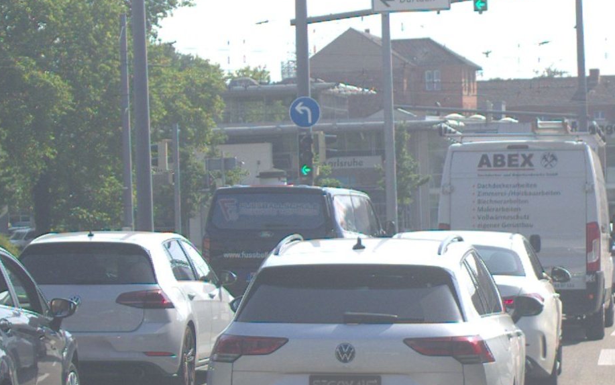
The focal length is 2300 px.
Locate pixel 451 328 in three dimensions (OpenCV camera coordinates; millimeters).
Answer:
(774, 724, 12312)

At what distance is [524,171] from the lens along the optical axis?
28409 mm

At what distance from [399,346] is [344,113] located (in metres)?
31.5

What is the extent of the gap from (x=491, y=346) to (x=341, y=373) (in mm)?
816

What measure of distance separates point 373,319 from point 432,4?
31823 millimetres

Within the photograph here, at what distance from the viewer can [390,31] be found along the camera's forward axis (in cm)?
4384

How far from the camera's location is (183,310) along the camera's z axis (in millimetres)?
19498

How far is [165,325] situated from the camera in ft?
63.8

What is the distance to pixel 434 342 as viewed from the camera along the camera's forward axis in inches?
481

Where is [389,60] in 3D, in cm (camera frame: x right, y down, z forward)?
(158, -250, 4389)

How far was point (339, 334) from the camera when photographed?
12240 mm

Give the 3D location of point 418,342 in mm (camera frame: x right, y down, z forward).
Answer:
(587, 786, 12155)

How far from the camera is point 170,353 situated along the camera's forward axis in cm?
1942

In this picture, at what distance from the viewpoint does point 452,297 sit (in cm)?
1224

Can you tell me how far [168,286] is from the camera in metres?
19.5
